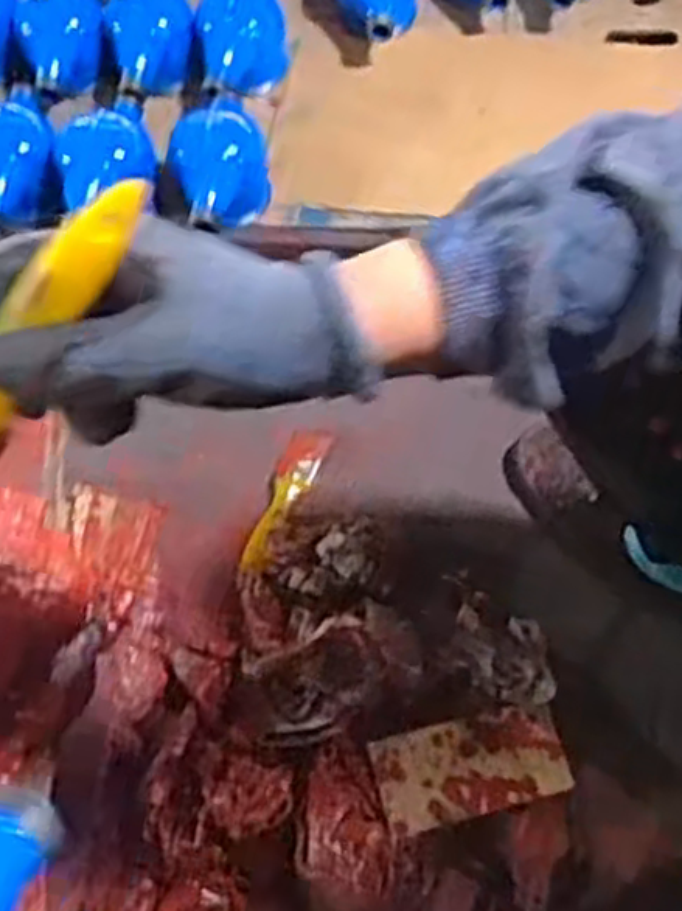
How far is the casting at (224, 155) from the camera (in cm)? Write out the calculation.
Edges: (218, 98), (218, 227)
Physical span ~ 12.0 cm
Apparent span = 227 - 98 = 129 px
Focal length ~ 1050 px
Distance = focal length * physical span / apparent span = 1050 * 12.0 / 129 = 97.7 cm
